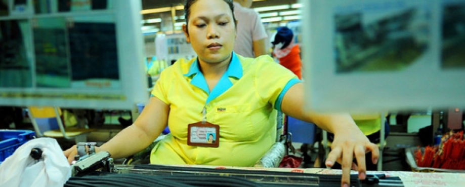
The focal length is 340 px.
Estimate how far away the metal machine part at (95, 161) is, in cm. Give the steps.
Opposite edges: (71, 165), (114, 165)
Physical size ≈ 10.1 cm
Size in pixels = 114 − 71 = 43 px
Depth = focal length × physical size / size in pixels = 340 × 10.1 / 43 = 79.9 cm
